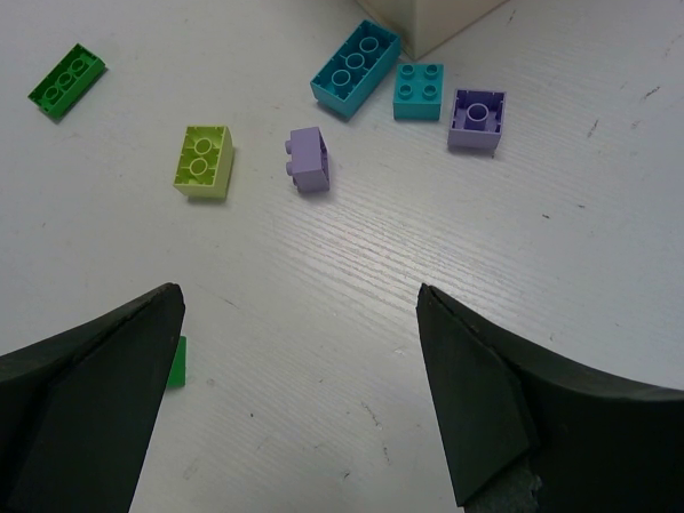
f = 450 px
Question: If the robot collected items in top-down order as shown in the photo, which of the green brick @ (80, 67) or the lilac brick @ (307, 167) would be collected earlier?
a) the green brick
b) the lilac brick
Answer: a

Question: To make the small teal brick @ (418, 89)'s bounding box enclose the lilac brick @ (307, 167) as well, do you extend it on the left or right side?
a) right
b) left
Answer: b

Question: If the small teal brick @ (418, 89) should be pushed toward the green brick @ (80, 67), do the fingers go on its left or right side in the camera image?
a) right
b) left
Answer: a

Question: Is the gripper's left side, from the camera's view, the side facing the green brick @ (80, 67)?
a) yes
b) no
Answer: a

